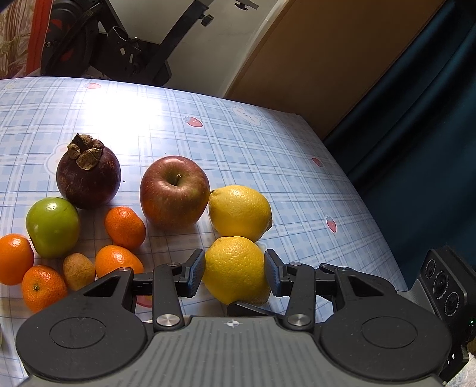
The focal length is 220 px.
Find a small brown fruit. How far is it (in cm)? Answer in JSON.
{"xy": [79, 271], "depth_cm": 12.1}
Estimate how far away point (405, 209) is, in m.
0.421
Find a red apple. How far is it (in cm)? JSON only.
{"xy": [175, 190], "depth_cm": 16.8}
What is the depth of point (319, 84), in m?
0.510
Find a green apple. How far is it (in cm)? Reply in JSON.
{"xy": [52, 226], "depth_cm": 11.1}
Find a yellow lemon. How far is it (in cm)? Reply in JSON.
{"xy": [236, 269], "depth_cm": 14.8}
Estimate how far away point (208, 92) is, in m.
1.143
